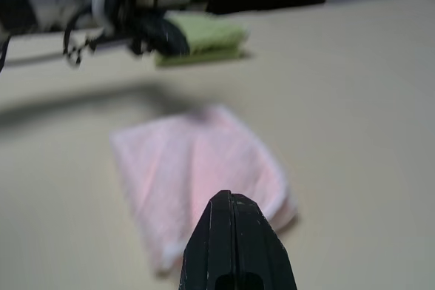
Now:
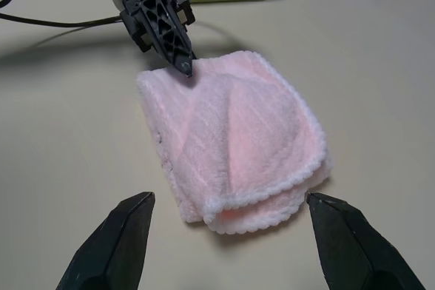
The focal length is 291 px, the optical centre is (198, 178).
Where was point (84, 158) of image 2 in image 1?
[59, 211]
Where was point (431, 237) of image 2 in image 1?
[412, 270]
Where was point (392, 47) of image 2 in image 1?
[362, 85]
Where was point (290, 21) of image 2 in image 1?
[264, 69]
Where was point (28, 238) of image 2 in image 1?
out of view
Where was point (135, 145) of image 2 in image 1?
[110, 195]
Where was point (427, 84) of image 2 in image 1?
[398, 117]
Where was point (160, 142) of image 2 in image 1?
[133, 191]
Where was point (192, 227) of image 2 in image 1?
[161, 275]
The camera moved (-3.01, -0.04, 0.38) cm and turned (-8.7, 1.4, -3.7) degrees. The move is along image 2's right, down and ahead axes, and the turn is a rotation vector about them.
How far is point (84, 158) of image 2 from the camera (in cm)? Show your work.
In image 1: (59, 211)
Lens distortion: small
With the camera's turn undone = (59, 211) rotated by (8.7, -1.4, 3.7) degrees = (50, 157)
Shift in x = 50 - 84 = -34 px
Pixels from centre = 50 - 198 = -148 px
Depth = (focal length * move right - pixels from centre * move ahead) / shift = (291 * (-3.01) - (-148) * 0.38) / (-34) = (-875.91 - (-56.24)) / (-34) = -819.67 / (-34) = 24.1 cm
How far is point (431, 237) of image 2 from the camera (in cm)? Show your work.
In image 1: (412, 270)
Lens distortion: too large to triangulate
Depth by eye ≈ 21.6 cm
